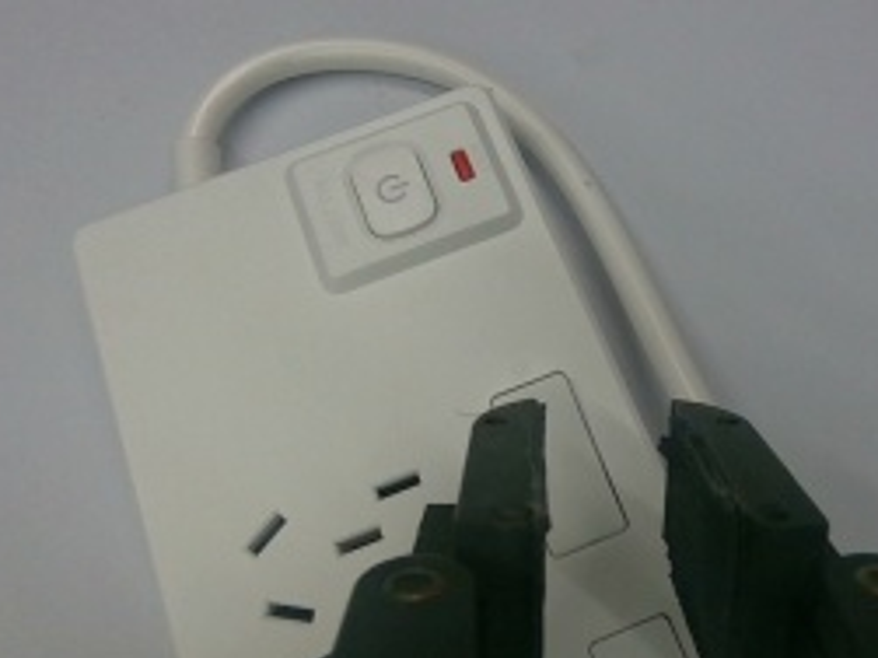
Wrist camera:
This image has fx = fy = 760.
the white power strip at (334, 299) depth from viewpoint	5 in
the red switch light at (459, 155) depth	6 in
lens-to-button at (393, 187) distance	6 in
